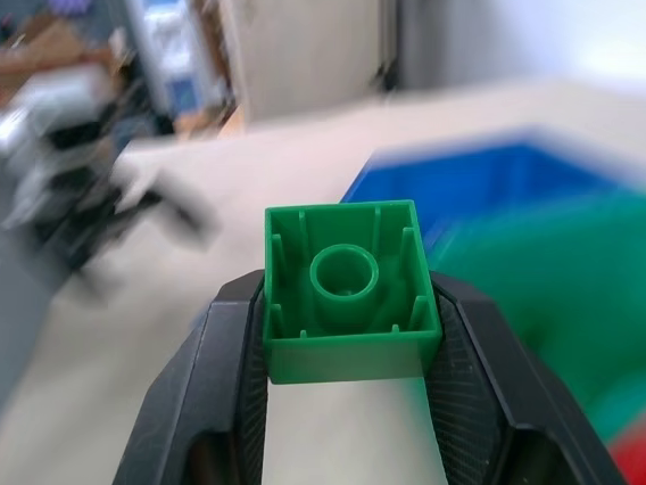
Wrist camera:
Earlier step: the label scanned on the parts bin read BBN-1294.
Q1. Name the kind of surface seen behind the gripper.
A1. A pale, light-coloured tabletop

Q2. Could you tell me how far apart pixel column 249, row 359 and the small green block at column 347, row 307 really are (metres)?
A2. 0.027 m

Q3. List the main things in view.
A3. Green block, black gripper fingers, pale tabletop, blurry blue, green and red objects, grey and black device

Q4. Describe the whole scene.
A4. A black two-fingered gripper holds a green plastic block with its hollow underside facing the camera. Behind it is a pale tabletop with blurry blue, green and red objects on the right. A blurry grey and black mechanical-looking device is on the left, with a cluttered area in the background.

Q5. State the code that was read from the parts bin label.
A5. BBN-1294

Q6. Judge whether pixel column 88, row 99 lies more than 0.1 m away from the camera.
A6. yes

